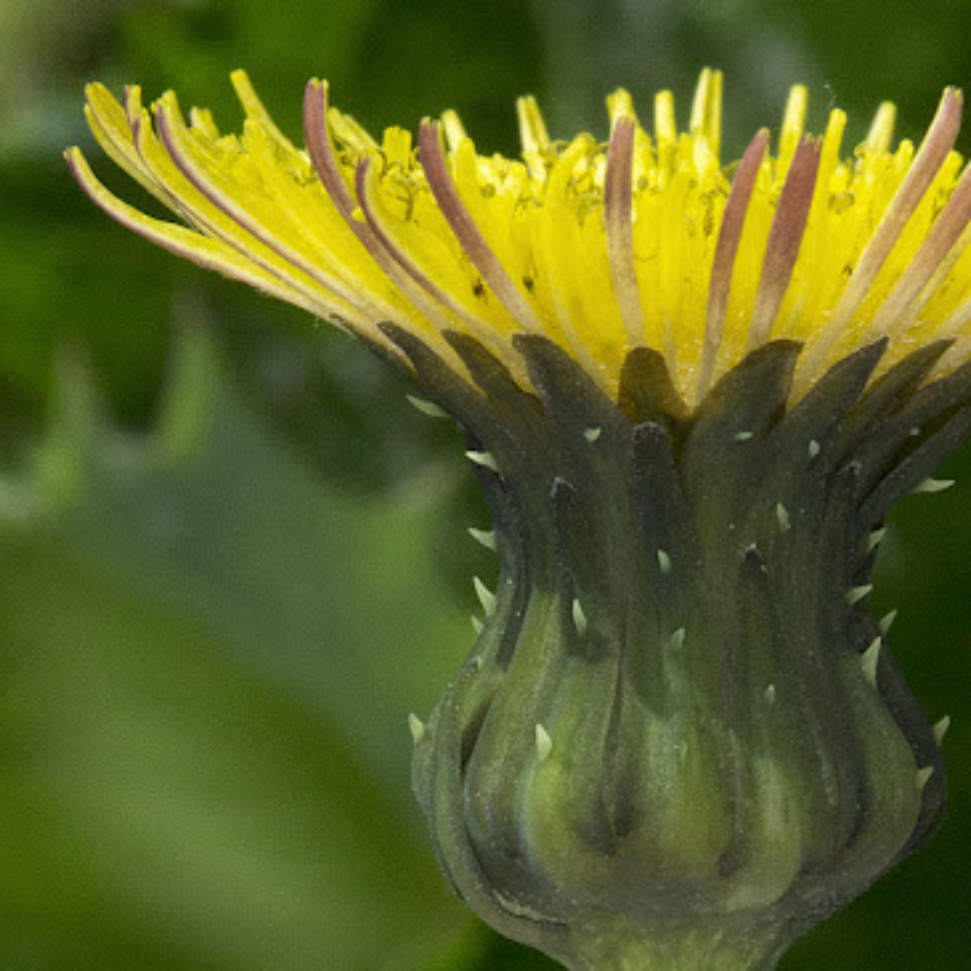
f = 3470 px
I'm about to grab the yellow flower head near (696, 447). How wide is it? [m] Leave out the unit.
0.021
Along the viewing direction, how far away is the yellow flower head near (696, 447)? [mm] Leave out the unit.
68
